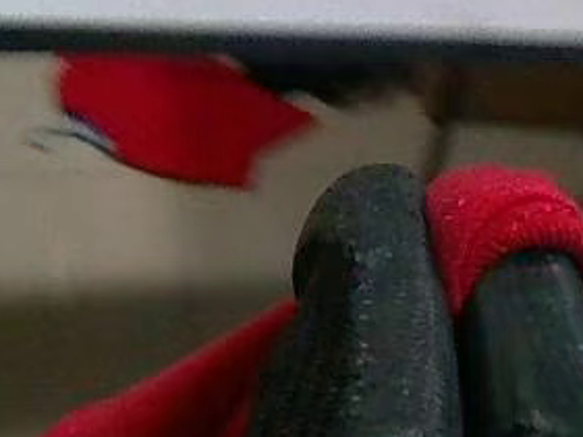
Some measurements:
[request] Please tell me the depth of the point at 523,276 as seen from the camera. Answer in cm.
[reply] About 6.8 cm
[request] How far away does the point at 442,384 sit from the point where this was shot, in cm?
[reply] About 6.1 cm
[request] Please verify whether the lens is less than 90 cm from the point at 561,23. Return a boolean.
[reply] True
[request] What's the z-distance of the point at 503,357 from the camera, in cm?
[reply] About 6.4 cm
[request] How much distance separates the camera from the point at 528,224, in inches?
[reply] About 2.8 in
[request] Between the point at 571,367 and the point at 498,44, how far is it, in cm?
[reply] About 36.1 cm
